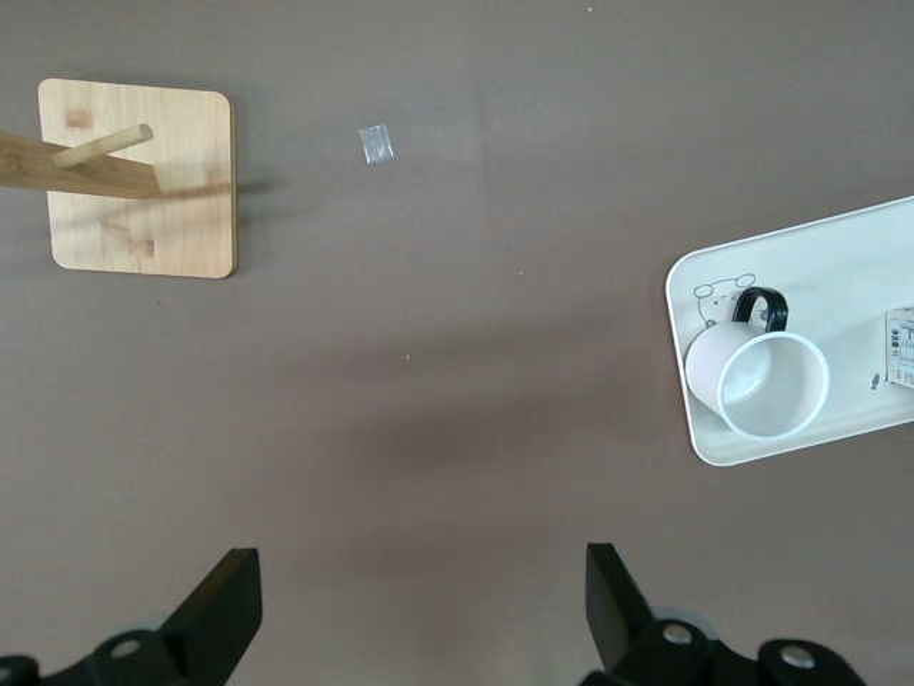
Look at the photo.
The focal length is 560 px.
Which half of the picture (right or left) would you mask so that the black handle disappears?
Right
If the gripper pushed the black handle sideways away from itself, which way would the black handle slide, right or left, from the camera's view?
Right
